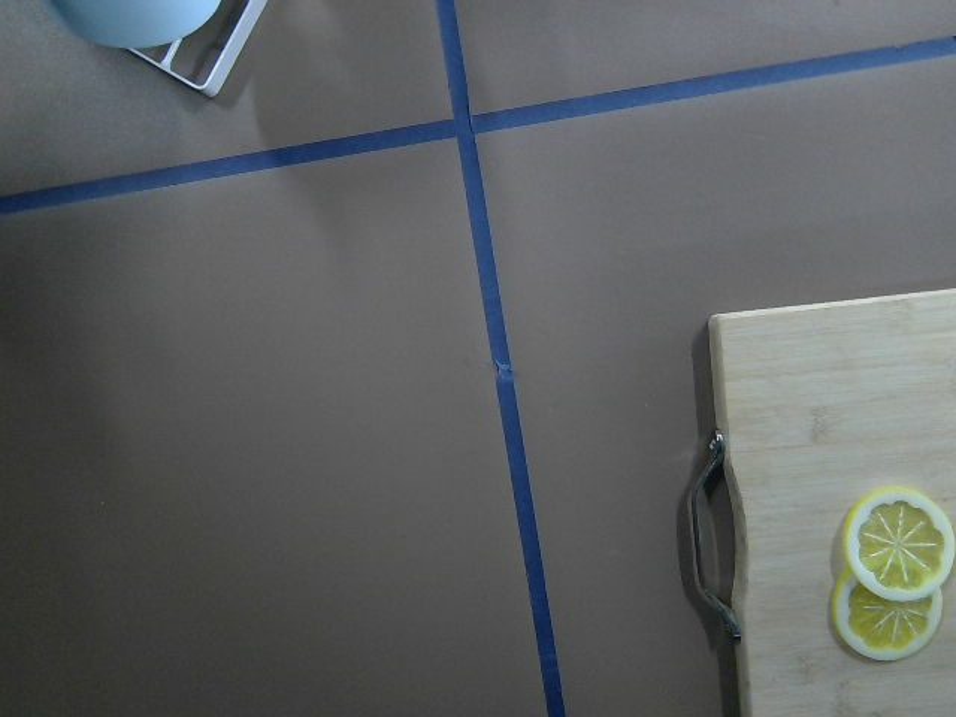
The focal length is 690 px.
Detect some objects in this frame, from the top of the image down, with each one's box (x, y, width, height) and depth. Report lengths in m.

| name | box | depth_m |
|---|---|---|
| white plastic rack | [130, 0, 137, 97] | 0.374 |
| wooden cutting board | [710, 290, 246, 427] | 0.364 |
| yellow lemon slice | [844, 487, 112, 113] | 0.360 |
| yellow lemon slice | [831, 571, 112, 89] | 0.364 |

